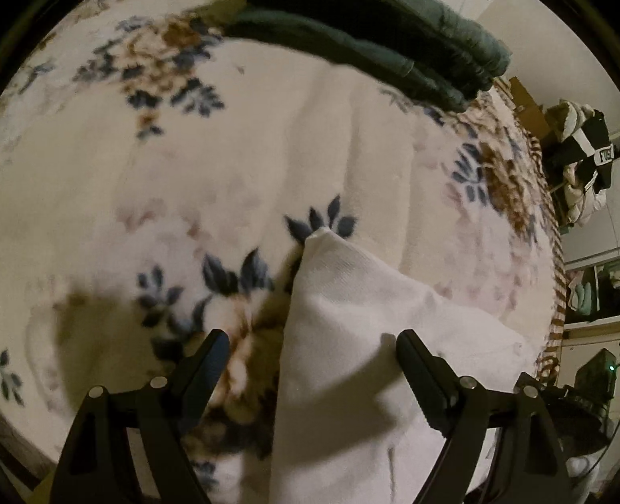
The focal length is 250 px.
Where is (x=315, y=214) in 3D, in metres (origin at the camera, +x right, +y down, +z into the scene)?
(0.003, -0.023, 0.153)

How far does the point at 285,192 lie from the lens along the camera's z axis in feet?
0.48

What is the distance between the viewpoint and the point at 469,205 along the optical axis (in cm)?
20.2

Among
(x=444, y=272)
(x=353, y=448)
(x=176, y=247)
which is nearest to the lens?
(x=353, y=448)

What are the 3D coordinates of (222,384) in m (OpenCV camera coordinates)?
(-0.055, 0.082, 0.130)

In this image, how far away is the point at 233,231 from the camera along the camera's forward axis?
0.14 m

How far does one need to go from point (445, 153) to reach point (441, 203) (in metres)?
0.07

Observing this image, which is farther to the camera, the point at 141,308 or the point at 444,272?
the point at 444,272

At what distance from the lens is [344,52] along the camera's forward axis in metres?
0.18

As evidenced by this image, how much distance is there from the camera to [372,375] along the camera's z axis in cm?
10.9

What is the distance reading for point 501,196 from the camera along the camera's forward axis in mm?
232

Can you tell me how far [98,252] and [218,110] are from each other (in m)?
0.12

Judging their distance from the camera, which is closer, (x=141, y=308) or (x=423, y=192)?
(x=141, y=308)

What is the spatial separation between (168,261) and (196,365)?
71mm

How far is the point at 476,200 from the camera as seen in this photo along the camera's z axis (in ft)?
0.69

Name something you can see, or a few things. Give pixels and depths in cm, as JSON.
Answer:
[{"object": "floral blanket", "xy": [157, 161], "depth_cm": 12.2}]

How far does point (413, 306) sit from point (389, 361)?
0.119ft

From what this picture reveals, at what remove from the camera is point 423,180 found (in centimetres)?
18.5
